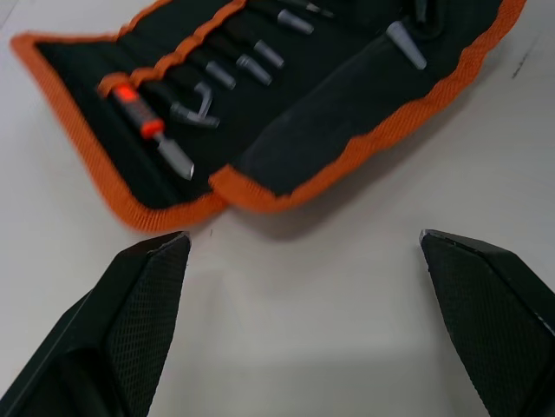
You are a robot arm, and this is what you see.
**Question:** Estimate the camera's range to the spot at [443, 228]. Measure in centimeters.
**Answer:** 10.9

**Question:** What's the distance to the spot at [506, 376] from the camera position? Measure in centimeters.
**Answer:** 6.6

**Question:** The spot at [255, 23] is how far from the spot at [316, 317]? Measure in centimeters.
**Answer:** 16.5

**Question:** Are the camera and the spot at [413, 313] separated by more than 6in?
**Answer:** no

